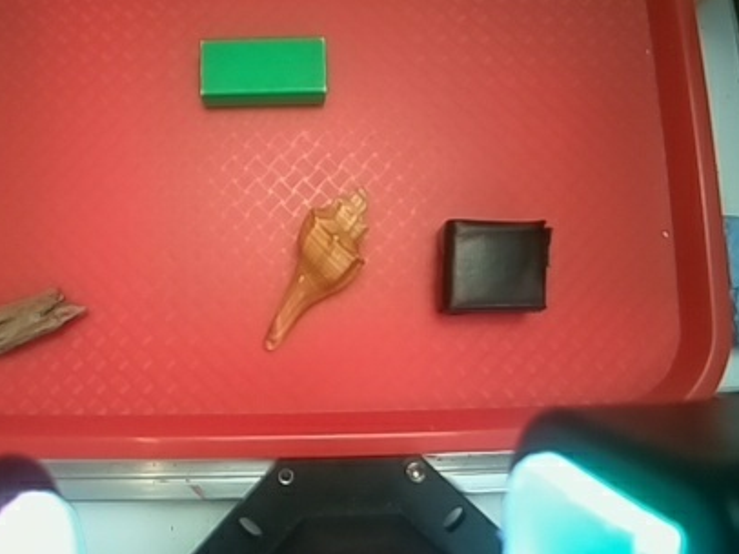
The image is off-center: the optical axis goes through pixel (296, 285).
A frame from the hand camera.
quick one: x, y, z of the smooth tan spiral seashell from the camera in inches? axes x right, y up, z backward. Answer: (0.4, 0.3, -10.6)
